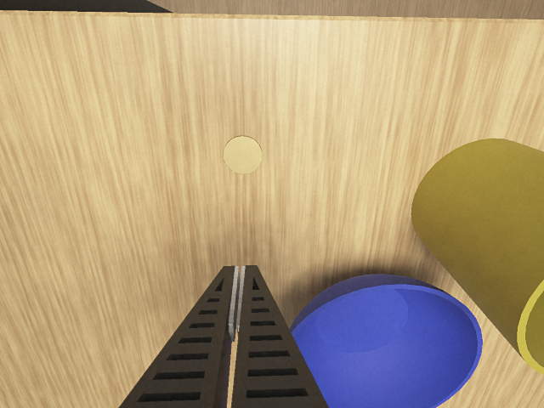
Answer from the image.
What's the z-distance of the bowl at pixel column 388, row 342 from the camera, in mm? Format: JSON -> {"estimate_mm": 244}
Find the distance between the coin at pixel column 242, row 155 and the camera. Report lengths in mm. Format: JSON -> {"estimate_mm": 180}
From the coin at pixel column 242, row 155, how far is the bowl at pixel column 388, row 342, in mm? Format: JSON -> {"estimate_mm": 181}
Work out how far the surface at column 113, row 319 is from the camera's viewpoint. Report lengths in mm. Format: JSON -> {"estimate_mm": 230}
